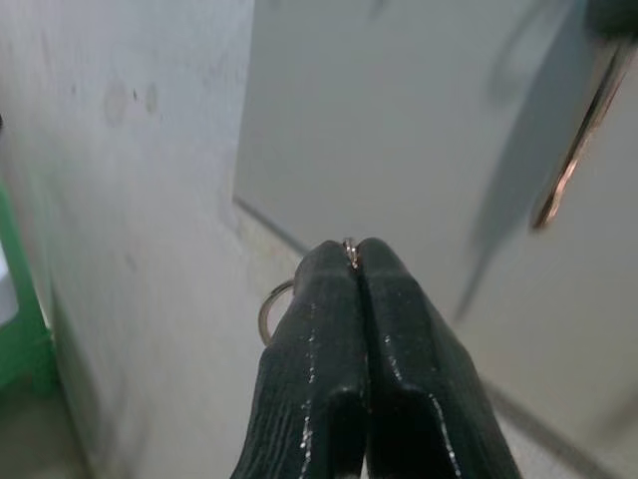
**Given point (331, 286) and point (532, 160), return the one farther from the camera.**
Point (532, 160)

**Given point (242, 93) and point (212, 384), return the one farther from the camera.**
Point (212, 384)

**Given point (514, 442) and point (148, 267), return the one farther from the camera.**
Point (148, 267)

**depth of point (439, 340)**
About 2.5 in

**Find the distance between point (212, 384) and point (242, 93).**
About 8.6 in

